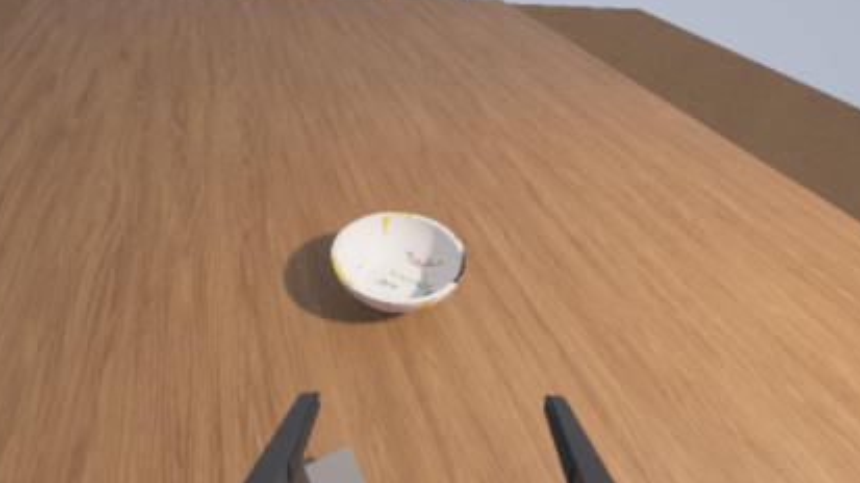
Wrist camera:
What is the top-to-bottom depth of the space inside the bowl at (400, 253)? 0.032 m
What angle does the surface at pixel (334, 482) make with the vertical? 90 deg
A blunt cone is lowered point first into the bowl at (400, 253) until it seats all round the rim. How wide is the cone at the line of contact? 0.093 m
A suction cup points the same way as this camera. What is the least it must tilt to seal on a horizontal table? 50 deg
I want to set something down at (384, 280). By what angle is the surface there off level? 0 deg
